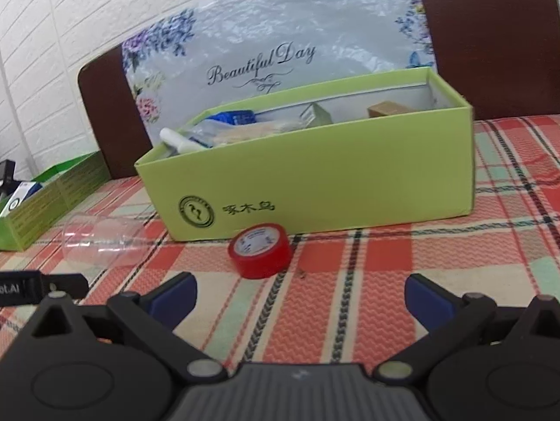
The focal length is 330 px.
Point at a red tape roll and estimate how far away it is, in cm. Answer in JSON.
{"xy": [260, 250], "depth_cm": 22.7}
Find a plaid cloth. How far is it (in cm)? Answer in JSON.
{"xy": [557, 222], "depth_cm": 18.5}
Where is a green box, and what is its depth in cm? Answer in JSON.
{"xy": [406, 167], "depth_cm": 21.5}
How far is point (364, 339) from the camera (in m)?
0.160
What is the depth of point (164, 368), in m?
0.053
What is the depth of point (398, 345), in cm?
15.1
